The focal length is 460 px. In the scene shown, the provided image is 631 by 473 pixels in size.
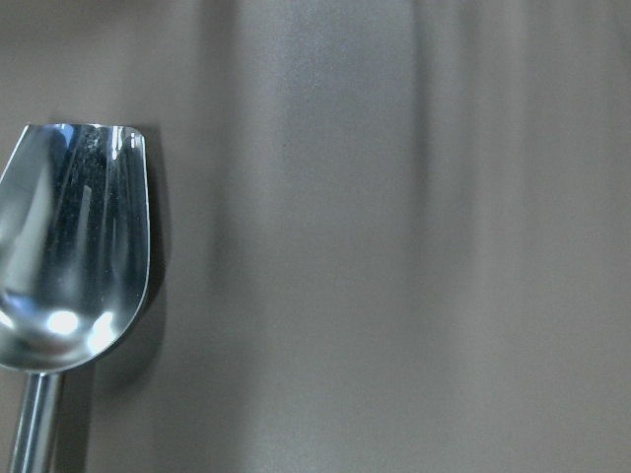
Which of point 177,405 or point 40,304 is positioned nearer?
point 40,304

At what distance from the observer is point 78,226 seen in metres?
0.259

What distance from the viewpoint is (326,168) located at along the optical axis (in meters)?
0.288

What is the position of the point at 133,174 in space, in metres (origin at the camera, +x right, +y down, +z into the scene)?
(-0.108, -0.036, 0.270)

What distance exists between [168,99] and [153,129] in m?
0.022

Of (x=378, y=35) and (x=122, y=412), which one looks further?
(x=378, y=35)

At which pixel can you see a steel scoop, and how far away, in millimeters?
(74, 245), 257 millimeters

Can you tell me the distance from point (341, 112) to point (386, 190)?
5.8 cm

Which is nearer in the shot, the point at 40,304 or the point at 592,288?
the point at 40,304

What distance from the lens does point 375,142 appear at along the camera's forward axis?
11.42 inches

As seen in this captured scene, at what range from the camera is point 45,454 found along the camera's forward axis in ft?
0.761

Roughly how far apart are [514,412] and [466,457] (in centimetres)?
4.0

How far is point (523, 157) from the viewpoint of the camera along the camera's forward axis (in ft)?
0.959

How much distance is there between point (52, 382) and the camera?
23.6 centimetres

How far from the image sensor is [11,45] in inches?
11.31

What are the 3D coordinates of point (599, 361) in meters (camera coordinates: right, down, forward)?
(0.177, 0.079, 0.284)

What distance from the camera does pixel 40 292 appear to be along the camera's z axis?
0.249m

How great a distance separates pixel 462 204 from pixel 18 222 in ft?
0.856
